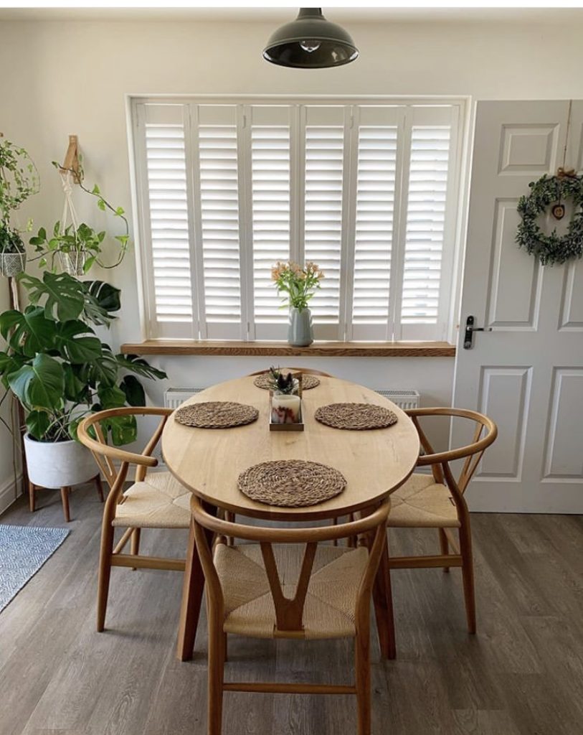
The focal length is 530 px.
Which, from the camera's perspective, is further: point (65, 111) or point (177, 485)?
point (65, 111)

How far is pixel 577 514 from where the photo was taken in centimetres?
290

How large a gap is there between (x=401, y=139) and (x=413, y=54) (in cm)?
40

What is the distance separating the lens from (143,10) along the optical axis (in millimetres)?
2564

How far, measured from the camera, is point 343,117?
2.88 m

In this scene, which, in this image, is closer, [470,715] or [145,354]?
[470,715]

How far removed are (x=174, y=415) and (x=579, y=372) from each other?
206 centimetres

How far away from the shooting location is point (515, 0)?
7.71 ft

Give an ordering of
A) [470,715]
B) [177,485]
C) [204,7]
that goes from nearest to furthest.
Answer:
[470,715] < [177,485] < [204,7]

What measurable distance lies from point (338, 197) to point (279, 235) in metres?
0.39

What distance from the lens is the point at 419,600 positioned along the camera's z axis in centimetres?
220

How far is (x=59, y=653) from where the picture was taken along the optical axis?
1.90m

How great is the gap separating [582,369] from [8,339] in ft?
9.63

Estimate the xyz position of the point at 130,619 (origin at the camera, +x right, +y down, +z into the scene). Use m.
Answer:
(-0.62, 0.98, 2.07)

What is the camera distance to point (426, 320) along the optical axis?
10.3 ft

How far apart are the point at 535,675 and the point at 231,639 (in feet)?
3.51

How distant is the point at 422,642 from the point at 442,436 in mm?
1445

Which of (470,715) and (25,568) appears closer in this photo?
(470,715)

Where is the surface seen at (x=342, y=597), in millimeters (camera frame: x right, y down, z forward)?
(146, 659, 1528)

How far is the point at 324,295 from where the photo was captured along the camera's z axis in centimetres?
310

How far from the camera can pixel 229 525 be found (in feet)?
4.37

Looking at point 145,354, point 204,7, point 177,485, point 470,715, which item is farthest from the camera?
point 145,354

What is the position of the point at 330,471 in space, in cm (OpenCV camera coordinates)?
(12, 32, 161)
